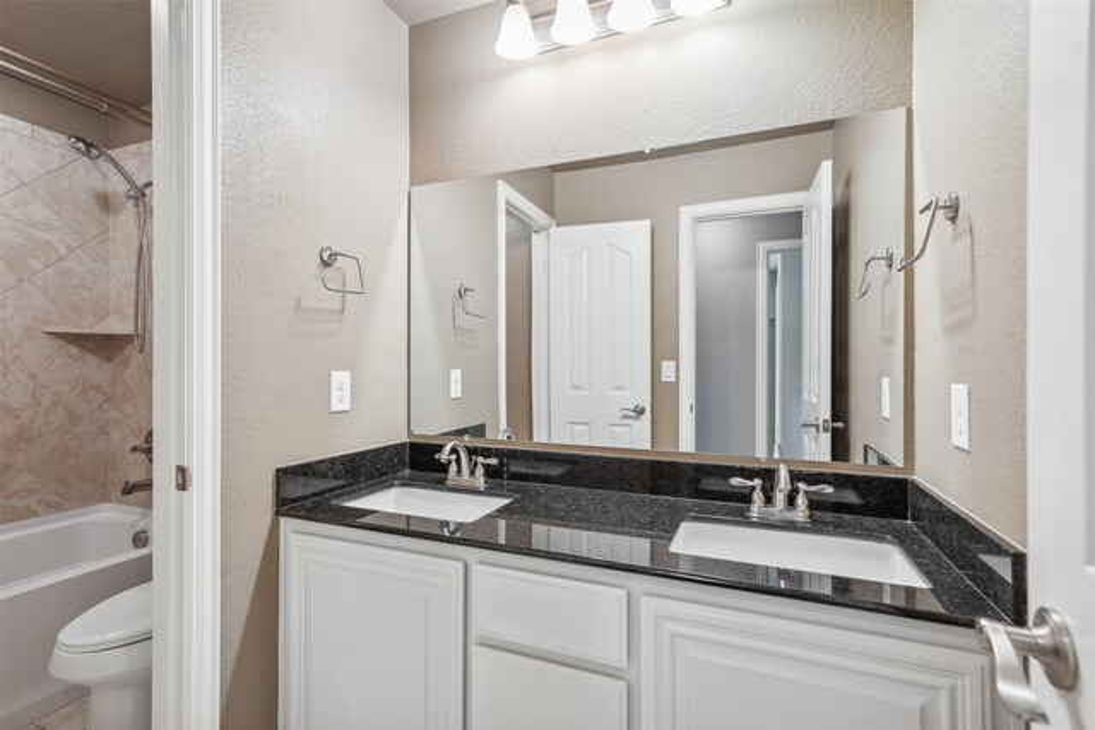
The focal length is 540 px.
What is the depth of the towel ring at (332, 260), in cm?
160.2
